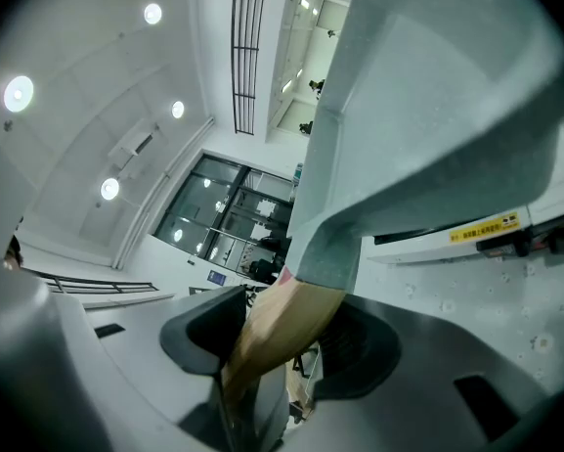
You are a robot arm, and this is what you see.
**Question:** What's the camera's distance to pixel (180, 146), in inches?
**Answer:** 175.0 inches.

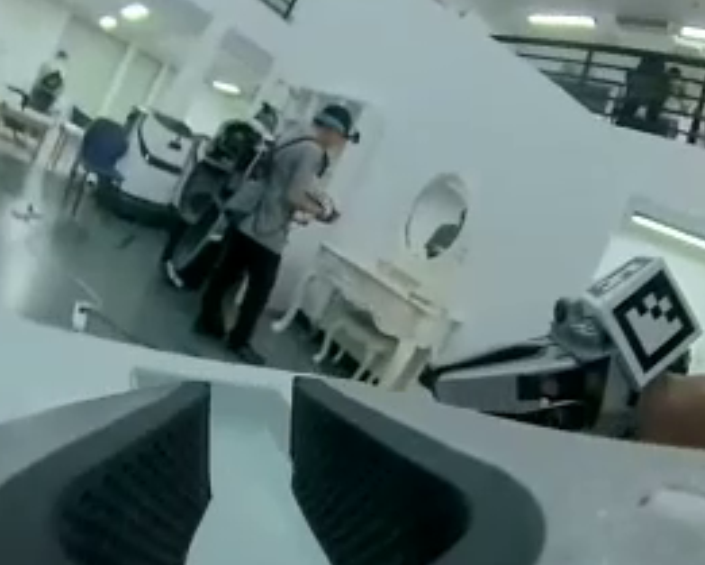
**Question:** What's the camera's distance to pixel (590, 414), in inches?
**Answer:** 11.2 inches.

